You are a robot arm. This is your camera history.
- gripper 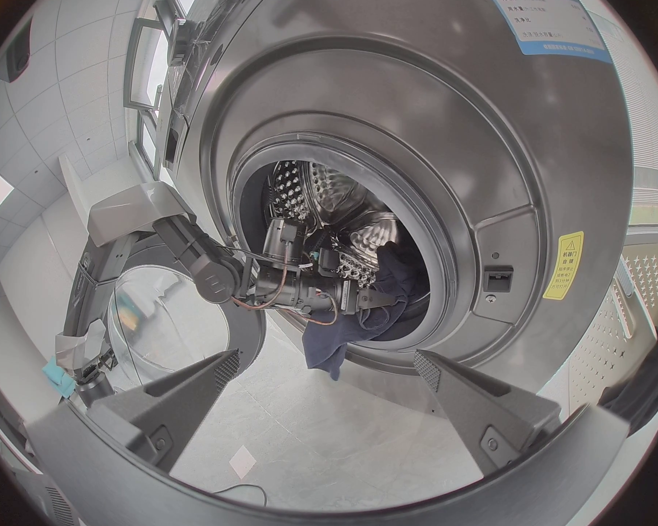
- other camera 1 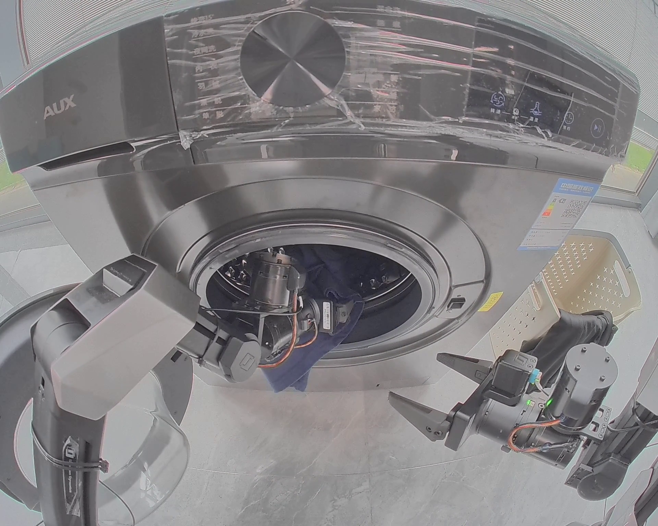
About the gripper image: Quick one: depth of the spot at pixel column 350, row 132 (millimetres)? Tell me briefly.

The spot at pixel column 350, row 132 sits about 110 millimetres away.

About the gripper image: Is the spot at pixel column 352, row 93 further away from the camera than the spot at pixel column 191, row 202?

No

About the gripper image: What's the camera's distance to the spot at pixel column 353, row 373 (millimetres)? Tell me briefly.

Looks like 428 millimetres.

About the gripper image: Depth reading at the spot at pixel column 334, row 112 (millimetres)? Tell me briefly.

The spot at pixel column 334, row 112 sits about 106 millimetres away.

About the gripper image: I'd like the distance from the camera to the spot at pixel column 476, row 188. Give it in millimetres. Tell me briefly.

About 89 millimetres.

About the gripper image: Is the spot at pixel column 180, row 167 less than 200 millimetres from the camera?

No

